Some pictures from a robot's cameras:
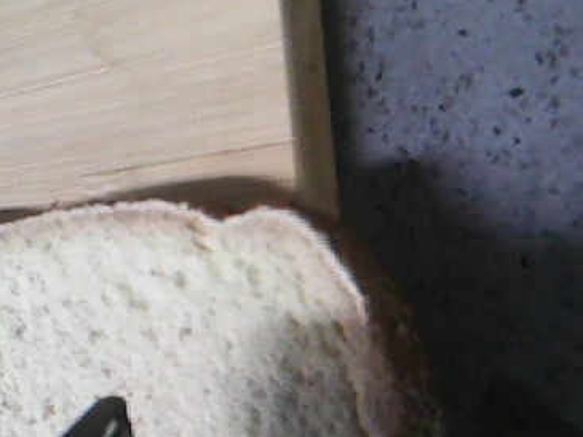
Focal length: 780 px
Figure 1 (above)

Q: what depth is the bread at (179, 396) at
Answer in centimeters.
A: Its depth is about 15.3 centimeters.
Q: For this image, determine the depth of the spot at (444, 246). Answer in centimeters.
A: About 16.1 centimeters.
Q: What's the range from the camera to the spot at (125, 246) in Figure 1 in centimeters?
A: The depth is 16.0 centimeters.
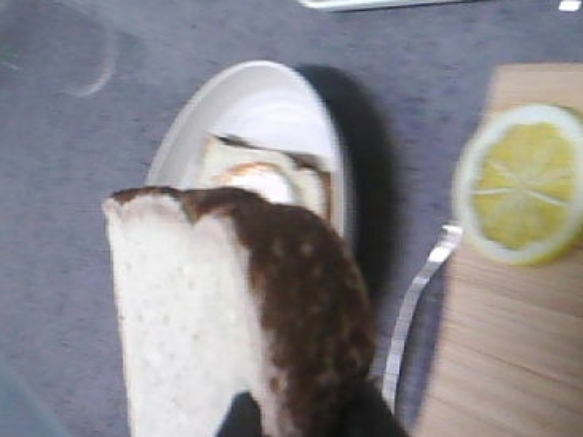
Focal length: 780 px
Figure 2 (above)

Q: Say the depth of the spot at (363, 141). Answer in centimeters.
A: I'd say 39.5 centimeters.
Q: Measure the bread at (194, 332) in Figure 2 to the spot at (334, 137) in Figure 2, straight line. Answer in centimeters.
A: Estimated: 25.0 centimeters.
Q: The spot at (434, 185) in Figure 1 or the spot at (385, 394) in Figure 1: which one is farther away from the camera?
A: The spot at (434, 185) in Figure 1 is farther.
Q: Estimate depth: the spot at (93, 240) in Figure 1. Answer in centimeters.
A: 16.5 centimeters.
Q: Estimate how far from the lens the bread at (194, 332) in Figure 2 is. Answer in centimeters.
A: 12.9 centimeters, roughly.
